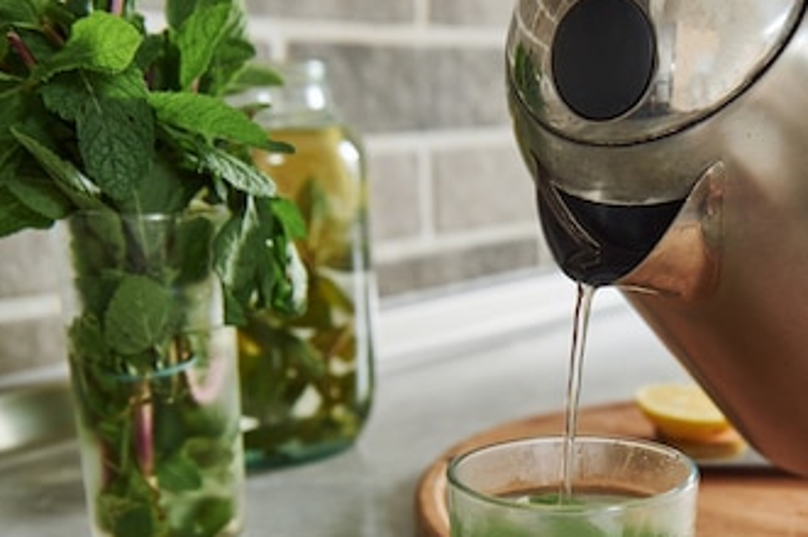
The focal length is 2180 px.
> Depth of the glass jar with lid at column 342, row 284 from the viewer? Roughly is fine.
Roughly 38 inches from the viewpoint.
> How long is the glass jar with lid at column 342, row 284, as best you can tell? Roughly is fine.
Best guess, 7 inches.
